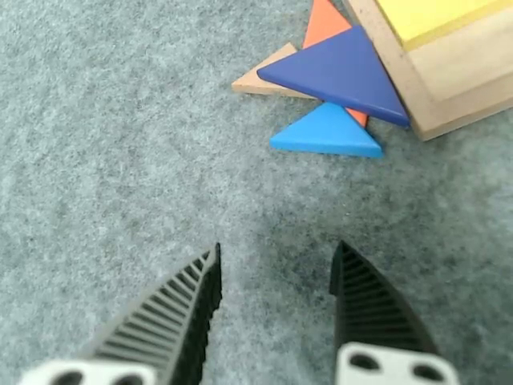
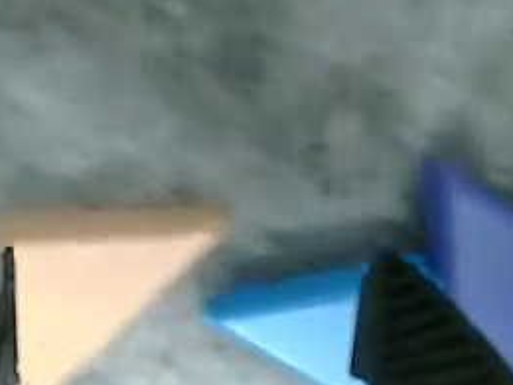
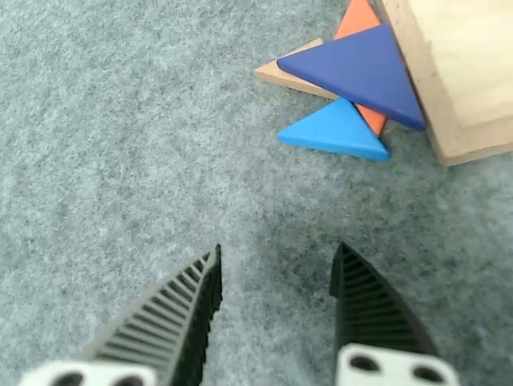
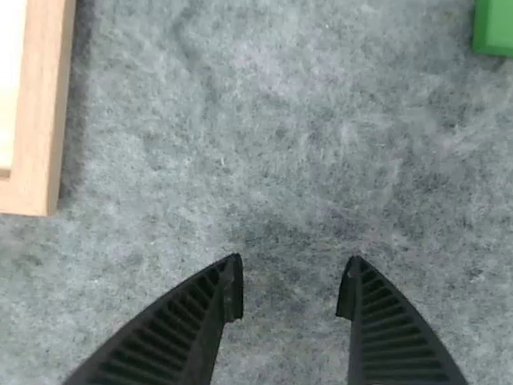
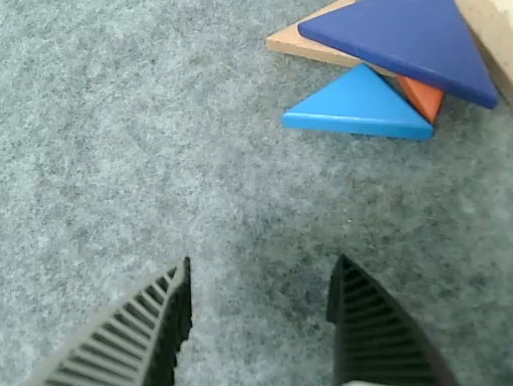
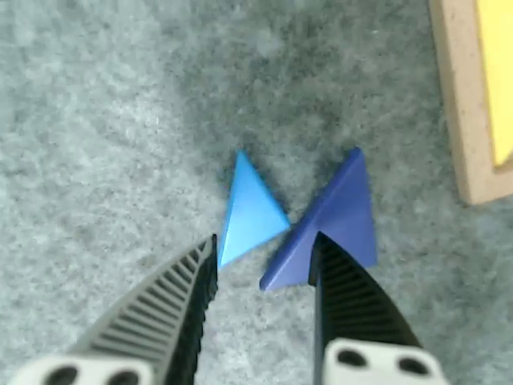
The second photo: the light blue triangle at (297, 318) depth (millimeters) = 150
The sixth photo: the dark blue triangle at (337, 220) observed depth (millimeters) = 145
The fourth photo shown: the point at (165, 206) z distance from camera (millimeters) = 134
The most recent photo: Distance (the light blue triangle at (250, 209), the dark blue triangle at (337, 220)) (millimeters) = 35
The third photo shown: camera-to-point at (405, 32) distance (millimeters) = 138
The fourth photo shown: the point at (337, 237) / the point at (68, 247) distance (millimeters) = 86
